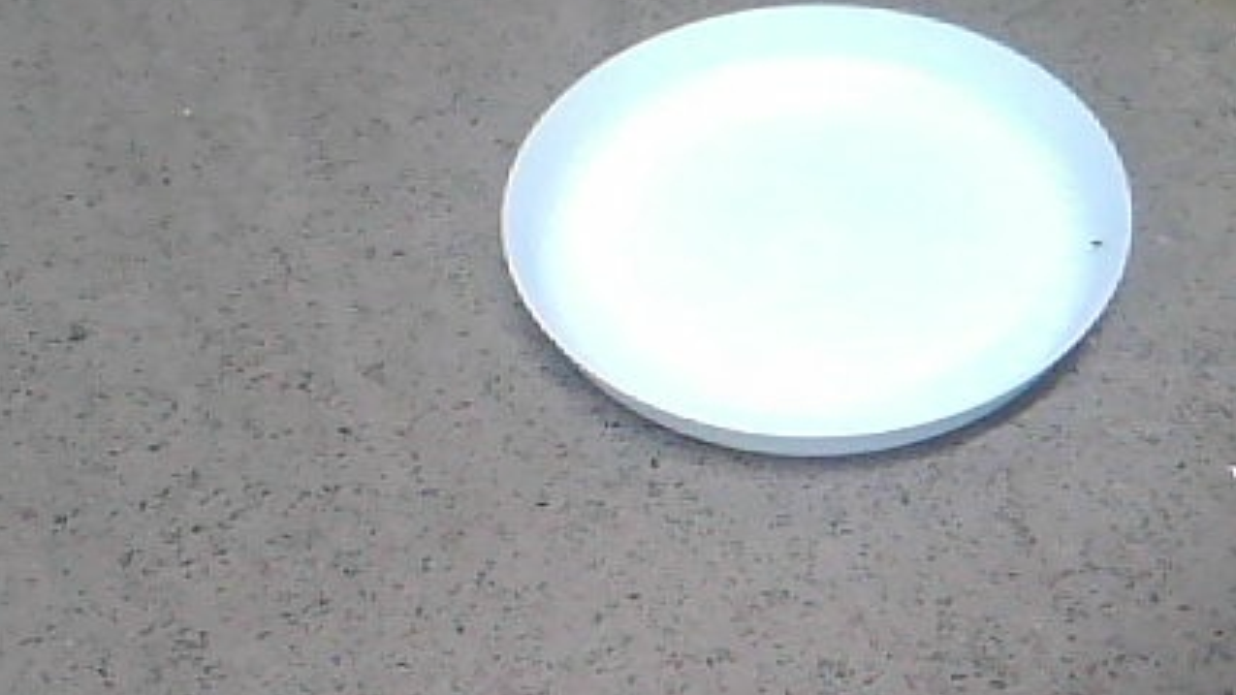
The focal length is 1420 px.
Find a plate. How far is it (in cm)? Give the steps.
Position in the image: (809, 228)
Endpoints: (504, 231), (1129, 231)
Span in the image = 1129 - 504 = 625 px
Real span ~ 18.0 cm
Distance from the camera = focal length * real span / span in the image = 1420 * 18.0 / 625 = 40.9 cm
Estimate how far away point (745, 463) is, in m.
0.386
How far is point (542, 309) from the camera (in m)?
0.399
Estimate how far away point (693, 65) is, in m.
0.465
